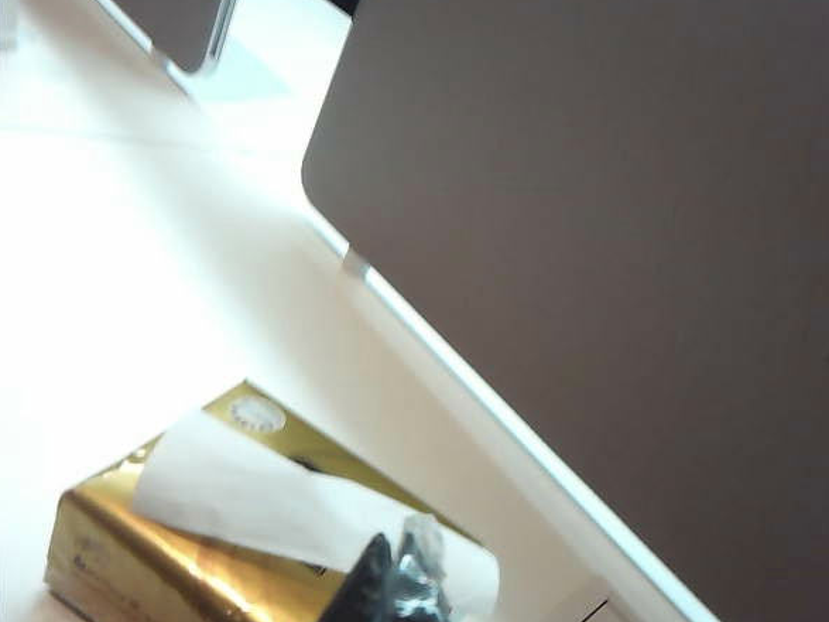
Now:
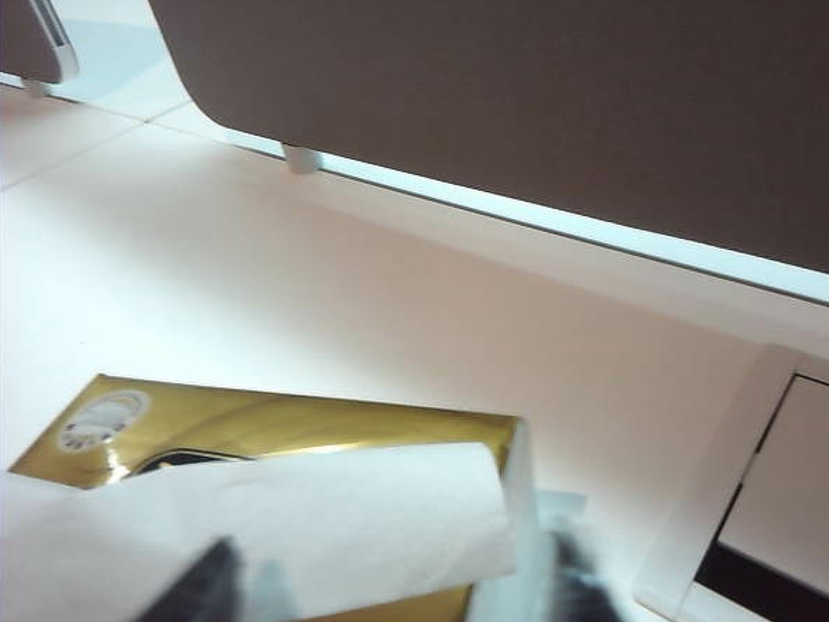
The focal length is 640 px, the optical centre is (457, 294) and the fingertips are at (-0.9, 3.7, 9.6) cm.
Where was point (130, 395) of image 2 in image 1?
[273, 408]
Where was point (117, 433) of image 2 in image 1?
[269, 429]
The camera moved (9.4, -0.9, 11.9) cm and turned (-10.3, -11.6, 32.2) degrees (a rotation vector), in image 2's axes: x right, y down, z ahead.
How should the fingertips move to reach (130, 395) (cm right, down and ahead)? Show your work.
Match in image 1: (273, 408)
Lens distortion: small
Corrected for the turn = (273, 408) rotated by (10.3, 11.6, -32.2) degrees = (457, 337)
Shift in x = 457 − 130 = 327 px
Pixels from centre = 457 − 457 = 0 px
Depth = (focal length × move right − pixels from centre × move ahead) ÷ shift = (640 × 9.4 − 0 × 11.9) ÷ 327 = (6016 − 0) ÷ 327 = 6016 ÷ 327 = 18.4 cm
Right of the camera = (x − centre x) × depth ÷ focal length = (130 − 457) × 18.4 ÷ 640 = -9.4 cm
Down from the camera = (y − centre y) × depth ÷ focal length = (395 − 294) × 18.4 ÷ 640 = 2.9 cm
Offset = (right, down, depth) − fingertips = (-9.4, 2.9, 18.4) − (-0.9, 3.7, 9.6) = (-8.5, -0.8, 8.8) cm
If I closed now, would that point be between the fingertips? no
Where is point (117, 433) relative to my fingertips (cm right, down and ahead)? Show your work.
Match in image 1: (269, 429)
Lens distortion: small
Corrected for the turn = (269, 429) rotated by (10.3, 11.6, -32.2) degrees = (464, 355)
Shift in x = 464 − 117 = 347 px
Pixels from centre = 464 − 457 = 7 px
Depth = (focal length × move right − pixels from centre × move ahead) ÷ shift = (640 × 9.4 − 7 × 11.9) ÷ 347 = (6016 − 83.3) ÷ 347 = 5932.7 ÷ 347 = 17.1 cm
Right of the camera = (x − centre x) × depth ÷ focal length = (117 − 457) × 17.1 ÷ 640 = -9.1 cm
Down from the camera = (y − centre y) × depth ÷ focal length = (433 − 294) × 17.1 ÷ 640 = 3.7 cm
Offset = (right, down, depth) − fingertips = (-9.1, 3.7, 17.1) − (-0.9, 3.7, 9.6) = (-8.2, 0.0, 7.5) cm
If I closed now, would that point be between the fingertips? no
